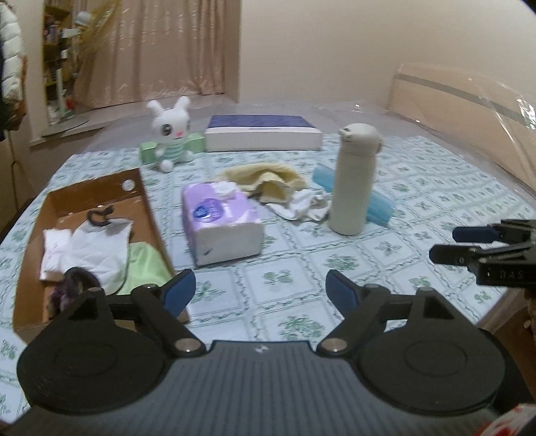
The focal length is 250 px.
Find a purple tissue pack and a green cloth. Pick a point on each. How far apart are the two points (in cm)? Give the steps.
Purple tissue pack: at (221, 221), depth ~ 31.6 cm
Green cloth: at (144, 262), depth ~ 31.2 cm
Offset across the image ~ 12.3 cm
Depth offset = 31.6 - 31.2 = 0.4 cm
Straight-line distance = sqrt(offset across the image**2 + depth offset**2) = sqrt(12.3**2 + 0.4**2) = 12.3 cm
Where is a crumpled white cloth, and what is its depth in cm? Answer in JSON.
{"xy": [302, 205], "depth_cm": 46.0}
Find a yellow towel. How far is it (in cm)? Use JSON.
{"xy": [265, 178], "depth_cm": 47.1}
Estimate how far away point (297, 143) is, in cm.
72.5
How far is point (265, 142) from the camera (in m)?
0.716
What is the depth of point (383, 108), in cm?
169.0
